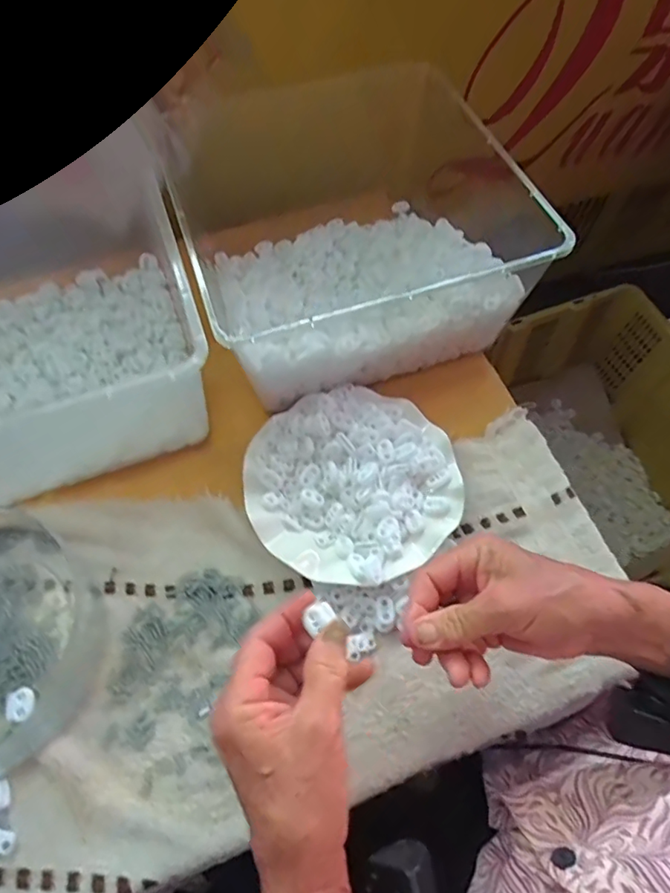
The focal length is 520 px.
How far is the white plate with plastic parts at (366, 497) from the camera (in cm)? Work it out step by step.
Edges: (243, 486), (464, 486)
True size ≈ 19.4 cm
Apparent size = 464 − 243 = 221 px
Distance from the camera = focal length × true size ÷ apparent size = 520 × 19.4 ÷ 221 = 45.6 cm
